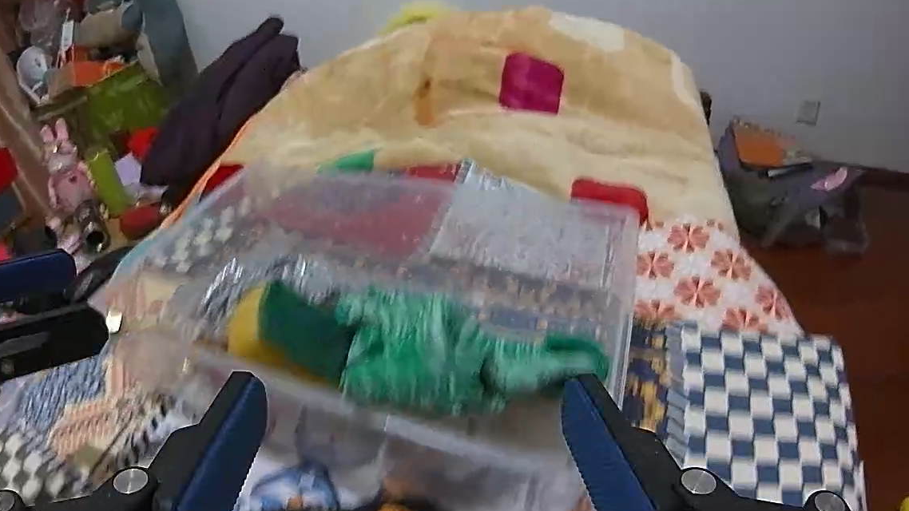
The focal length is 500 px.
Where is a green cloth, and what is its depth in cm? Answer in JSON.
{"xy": [418, 351], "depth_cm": 17.4}
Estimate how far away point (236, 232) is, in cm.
32.2
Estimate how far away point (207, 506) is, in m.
0.074
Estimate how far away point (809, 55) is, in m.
1.057
